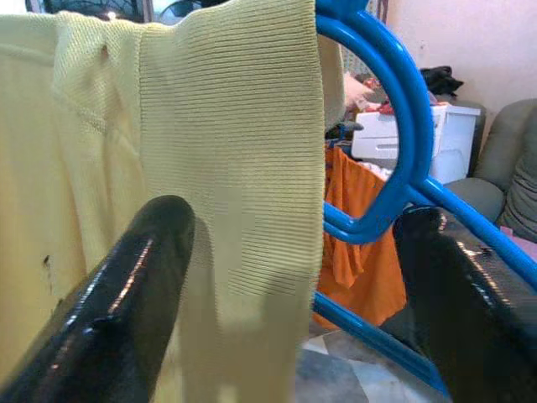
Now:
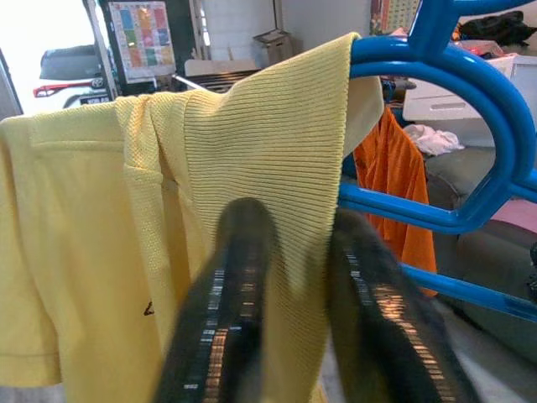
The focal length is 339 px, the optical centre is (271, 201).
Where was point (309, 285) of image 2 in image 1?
moved
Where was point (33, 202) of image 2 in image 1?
out of view
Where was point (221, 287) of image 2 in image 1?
on the gripper
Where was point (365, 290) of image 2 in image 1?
on the gripper
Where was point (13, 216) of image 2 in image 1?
out of view
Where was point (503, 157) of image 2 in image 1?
on the gripper
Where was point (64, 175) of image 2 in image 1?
out of view
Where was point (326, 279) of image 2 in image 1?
on the gripper
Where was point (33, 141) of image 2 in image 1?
out of view
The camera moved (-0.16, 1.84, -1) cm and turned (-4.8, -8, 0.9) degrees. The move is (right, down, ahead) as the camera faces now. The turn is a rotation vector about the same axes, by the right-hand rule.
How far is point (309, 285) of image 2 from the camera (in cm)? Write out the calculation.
Same point in image 1: it moved, so can't triangulate
Depth ≈ 9.0 cm
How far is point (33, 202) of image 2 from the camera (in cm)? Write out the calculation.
Same point in image 1: out of view, so can't triangulate
Depth ≈ 19.0 cm
